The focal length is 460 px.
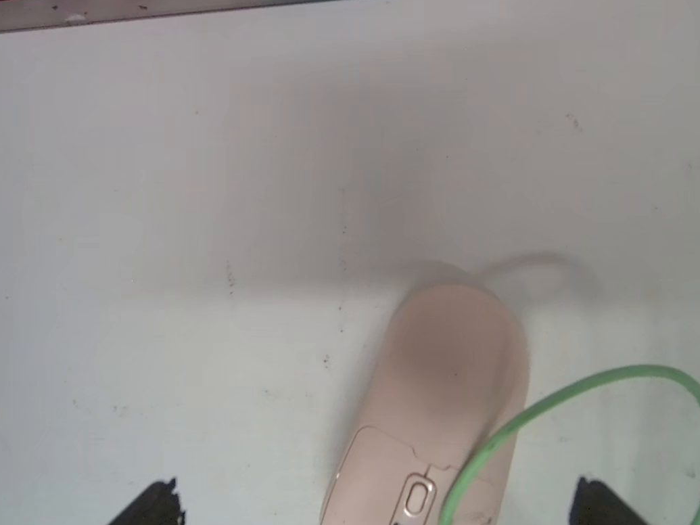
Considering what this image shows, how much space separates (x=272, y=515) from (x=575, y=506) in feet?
0.425

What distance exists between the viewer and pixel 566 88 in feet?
0.682

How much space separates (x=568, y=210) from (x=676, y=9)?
0.370 ft

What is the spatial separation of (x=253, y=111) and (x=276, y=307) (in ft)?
0.300

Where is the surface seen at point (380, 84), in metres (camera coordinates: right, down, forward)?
(0.016, -0.082, 0.220)

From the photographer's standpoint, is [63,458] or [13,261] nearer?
[63,458]

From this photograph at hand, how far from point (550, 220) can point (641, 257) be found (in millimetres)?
40

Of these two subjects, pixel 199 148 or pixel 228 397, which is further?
pixel 199 148

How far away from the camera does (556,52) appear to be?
0.212 m

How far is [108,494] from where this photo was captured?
0.649 ft

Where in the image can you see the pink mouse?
(433, 408)

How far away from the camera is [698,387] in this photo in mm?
177

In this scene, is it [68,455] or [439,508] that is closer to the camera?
[439,508]

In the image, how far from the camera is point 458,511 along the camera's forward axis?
0.162 metres

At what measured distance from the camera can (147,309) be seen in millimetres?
211

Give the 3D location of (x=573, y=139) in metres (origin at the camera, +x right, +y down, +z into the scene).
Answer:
(0.104, -0.053, 0.203)

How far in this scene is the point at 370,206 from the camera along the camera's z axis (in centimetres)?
20.8

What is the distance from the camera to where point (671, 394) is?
0.178 m
